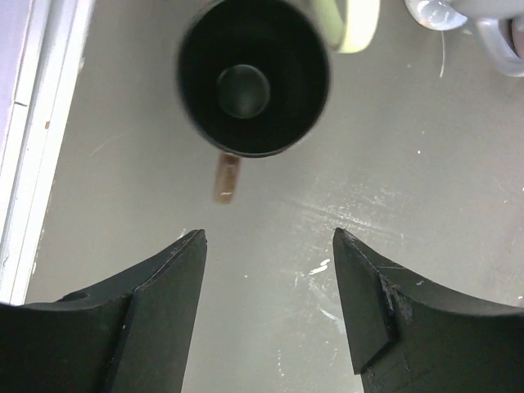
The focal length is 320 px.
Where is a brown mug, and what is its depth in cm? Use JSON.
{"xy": [254, 75], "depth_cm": 20.7}
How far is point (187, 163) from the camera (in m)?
0.223
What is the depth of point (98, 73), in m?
0.202
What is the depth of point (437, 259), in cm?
27.1
